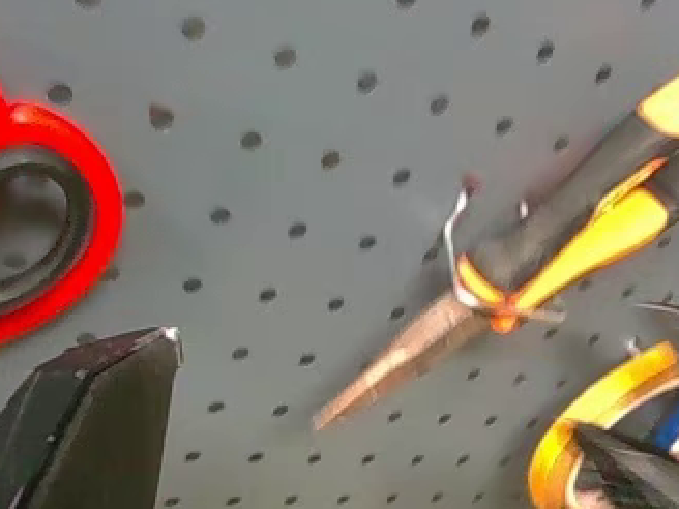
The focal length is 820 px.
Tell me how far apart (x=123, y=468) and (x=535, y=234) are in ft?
0.57

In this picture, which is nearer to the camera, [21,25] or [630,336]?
[21,25]

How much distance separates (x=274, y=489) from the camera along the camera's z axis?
11.95 inches

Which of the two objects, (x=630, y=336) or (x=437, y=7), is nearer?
(x=437, y=7)

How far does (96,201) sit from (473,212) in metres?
0.11

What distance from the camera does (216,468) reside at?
28.6 cm

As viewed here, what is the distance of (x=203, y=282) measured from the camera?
235 mm

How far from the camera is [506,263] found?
238 mm

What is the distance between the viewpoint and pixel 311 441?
29.5 centimetres

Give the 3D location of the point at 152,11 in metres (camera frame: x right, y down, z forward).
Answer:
(-0.041, -0.054, 0.185)

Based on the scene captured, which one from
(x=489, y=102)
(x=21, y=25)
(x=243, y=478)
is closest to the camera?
(x=21, y=25)

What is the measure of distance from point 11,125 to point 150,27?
0.04 metres

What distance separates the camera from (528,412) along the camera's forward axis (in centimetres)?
32.2

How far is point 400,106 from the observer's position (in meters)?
0.22

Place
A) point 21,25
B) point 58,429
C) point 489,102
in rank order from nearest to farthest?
point 58,429 < point 21,25 < point 489,102

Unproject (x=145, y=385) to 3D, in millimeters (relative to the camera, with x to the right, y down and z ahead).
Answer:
(-22, 15, 95)

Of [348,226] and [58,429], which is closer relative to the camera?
[58,429]

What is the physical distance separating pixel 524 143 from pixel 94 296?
0.13 m

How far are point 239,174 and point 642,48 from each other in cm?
12.2

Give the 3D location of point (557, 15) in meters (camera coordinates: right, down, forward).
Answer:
(0.059, -0.065, 0.219)

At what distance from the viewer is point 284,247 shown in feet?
0.78

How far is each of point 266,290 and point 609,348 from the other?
0.472 ft

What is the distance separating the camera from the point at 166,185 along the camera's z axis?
0.696 feet
